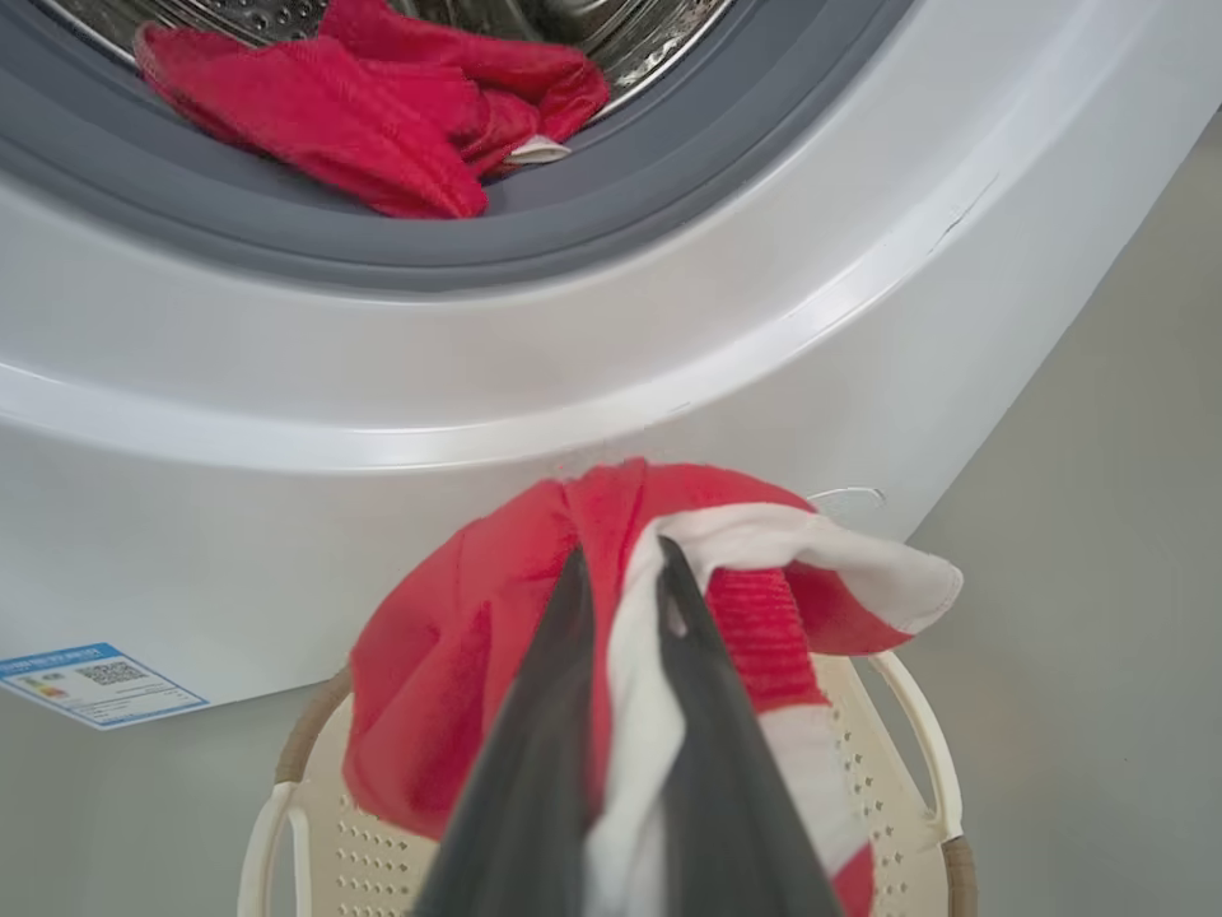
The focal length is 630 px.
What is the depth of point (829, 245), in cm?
26.6
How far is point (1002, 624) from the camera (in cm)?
47.6
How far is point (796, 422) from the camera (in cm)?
33.1
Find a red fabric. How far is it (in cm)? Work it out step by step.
Pixel: (392, 103)
Opposite edges: (135, 44), (523, 142)
Size in pixels = √((523 - 135)² + (142 - 44)²) = 400 px
True size ≈ 14.0 cm
Distance = focal length × true size / size in pixels = 630 × 14.0 / 400 = 22.1 cm
